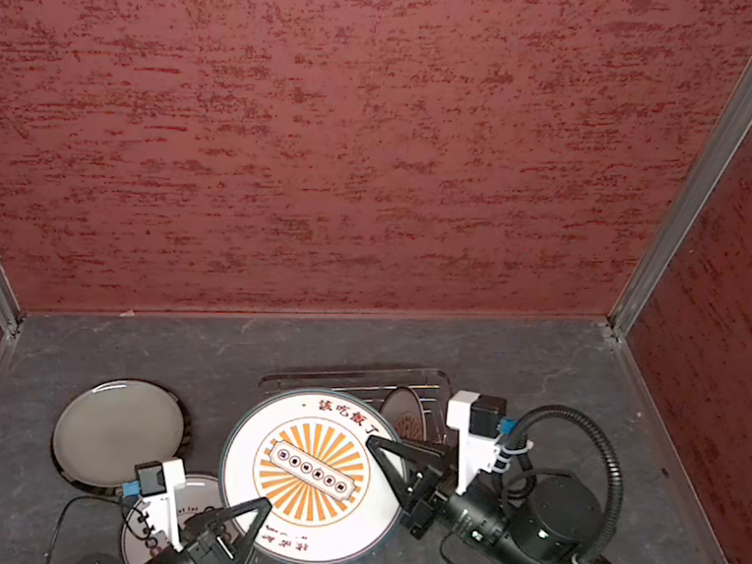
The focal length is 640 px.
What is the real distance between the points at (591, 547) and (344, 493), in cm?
25.4
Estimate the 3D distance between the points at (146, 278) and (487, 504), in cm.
82.6
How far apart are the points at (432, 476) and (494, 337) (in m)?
0.690
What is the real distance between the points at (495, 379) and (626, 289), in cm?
33.2
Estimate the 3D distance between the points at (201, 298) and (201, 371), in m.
0.171
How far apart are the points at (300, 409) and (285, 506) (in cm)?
11.3
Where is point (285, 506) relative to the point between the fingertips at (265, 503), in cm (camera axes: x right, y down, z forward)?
2.2, 0.2, -0.6
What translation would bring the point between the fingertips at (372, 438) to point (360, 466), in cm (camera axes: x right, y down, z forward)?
-1.2, 3.1, 0.9
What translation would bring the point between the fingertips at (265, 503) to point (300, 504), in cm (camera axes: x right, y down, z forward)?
3.9, -0.1, -0.8
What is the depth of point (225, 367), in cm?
117.8
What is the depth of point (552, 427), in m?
1.092
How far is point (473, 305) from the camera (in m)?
1.272
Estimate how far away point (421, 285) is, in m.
1.227
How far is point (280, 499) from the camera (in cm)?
69.3
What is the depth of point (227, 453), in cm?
66.9
